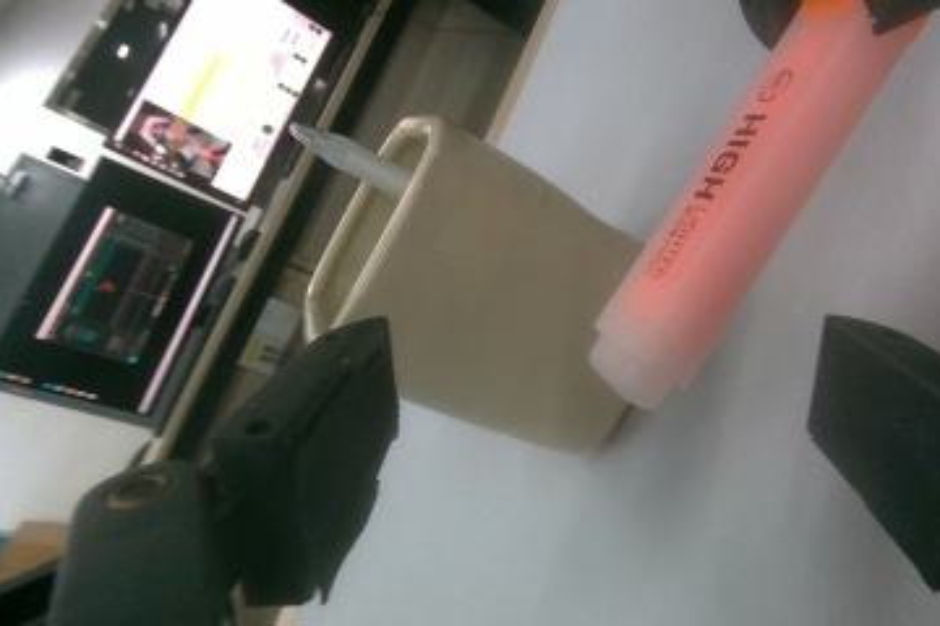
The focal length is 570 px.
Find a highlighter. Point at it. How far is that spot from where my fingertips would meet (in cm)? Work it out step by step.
Where the fingertips would meet: pixel (597, 351), depth ≈ 11.4 cm
Highlighter: pixel (716, 241), depth ≈ 10.3 cm
Forward = object depth - fingertip depth = 10.3 - 11.4 = -1.1 cm
Right of the fingertips ≈ 2.1 cm
Down from the fingertips ≈ -2.1 cm
Total distance = √(forward² + right² + down²) = √((-1.1)² + 2.1² + (-2.1)²) = 3.2 cm
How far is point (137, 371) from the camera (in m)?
1.642
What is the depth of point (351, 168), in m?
0.205
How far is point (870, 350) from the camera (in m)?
0.082
